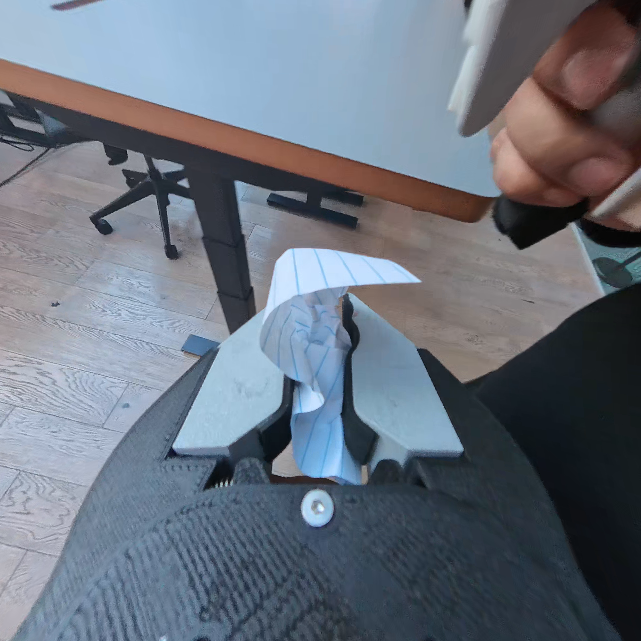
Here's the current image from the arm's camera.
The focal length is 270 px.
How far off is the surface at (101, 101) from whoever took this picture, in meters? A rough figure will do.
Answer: 0.28 m
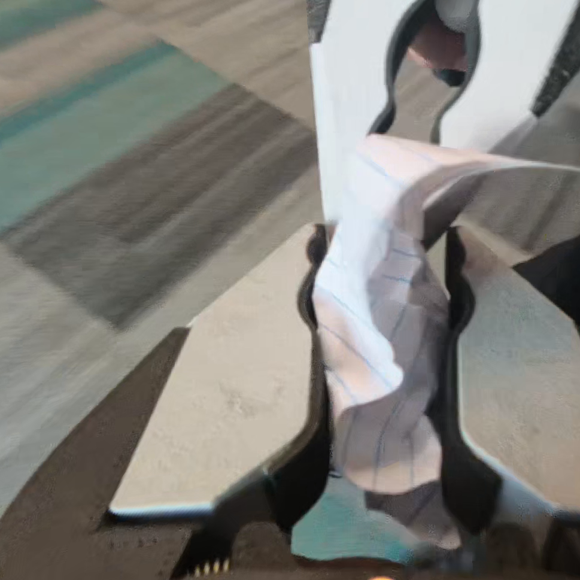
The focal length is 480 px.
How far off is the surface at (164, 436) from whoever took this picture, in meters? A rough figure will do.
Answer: 0.08 m
